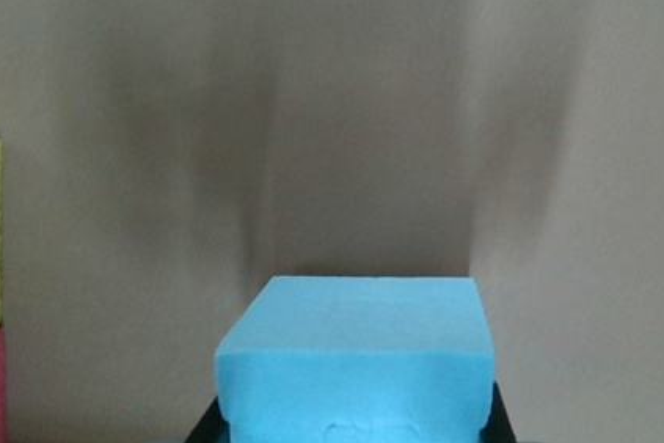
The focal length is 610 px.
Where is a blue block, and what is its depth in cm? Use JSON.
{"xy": [353, 382], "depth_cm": 13.0}
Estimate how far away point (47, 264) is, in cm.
18.3
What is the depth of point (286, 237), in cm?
18.3
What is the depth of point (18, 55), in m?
0.166
